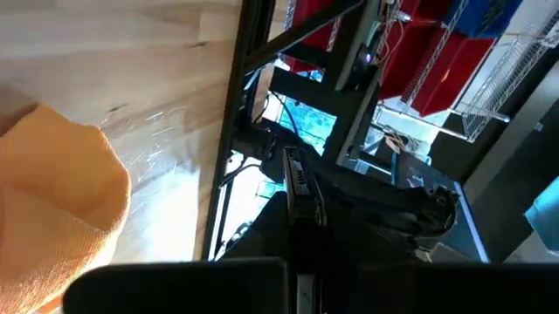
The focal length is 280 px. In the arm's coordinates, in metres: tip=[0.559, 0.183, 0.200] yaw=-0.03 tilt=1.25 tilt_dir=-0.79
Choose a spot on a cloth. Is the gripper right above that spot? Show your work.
Cloth: at (65, 178)
Going straight down, the gripper lands: left of the picture
Gap right in the picture ≈ -0.026 m, ignoring height (the point only appears right of the landing spot because of the viewpoint)
Gap up in the picture ≈ -0.077 m
Picture right, in the arm's axes = (cos(yaw), sin(yaw)) = (cos(-0.03), sin(-0.03)) = (1.000, -0.030)
Picture up, in the arm's axes = (-sin(yaw), cos(yaw)) = (0.030, 1.000)
Move = gap right × picture right + gap up × picture up = -0.026 × (1.000, -0.030) + (-0.077) × (0.030, 1.000) = (-0.028, -0.076) m
New position = tip + move = (0.559, 0.183) + (-0.028, -0.076) = (0.531, 0.107) m
Length of the move = √((-0.028)² + (-0.076)²) = 0.081 m
Lined up (within 0.02 m)? 0.081 ≥ 0.02, so no
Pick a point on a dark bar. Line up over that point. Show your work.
Dark bar: at (298, 33)
Going straight down, the gripper lands: left of the picture
Gap right in the picture ≈ 0.284 m
Gap up in the picture ≈ -0.159 m
Picture right, in the arm's axes = (cos(yaw), sin(yaw)) = (cos(-0.03), sin(-0.03)) = (1.000, -0.030)
Picture up, in the arm's axes = (-sin(yaw), cos(yaw)) = (0.030, 1.000)
Move = gap right × picture right + gap up × picture up = 0.284 × (1.000, -0.030) + (-0.159) × (0.030, 1.000) = (0.279, -0.168) m
New position = tip + move = (0.559, 0.183) + (0.279, -0.168) = (0.838, 0.015) m
Length of the move = √(0.279² + (-0.168)²) = 0.326 m
Lined up before the move (within 0.02 m)? 0.326 ≥ 0.02, so no
